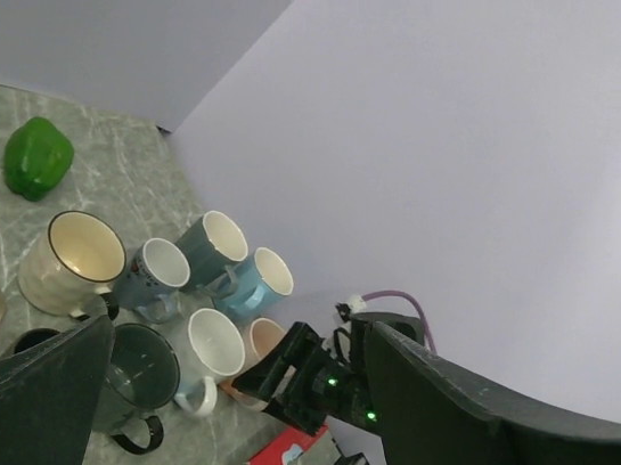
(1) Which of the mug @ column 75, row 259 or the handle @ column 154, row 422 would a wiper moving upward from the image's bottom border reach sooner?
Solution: the handle
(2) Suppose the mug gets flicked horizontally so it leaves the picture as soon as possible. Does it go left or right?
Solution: left
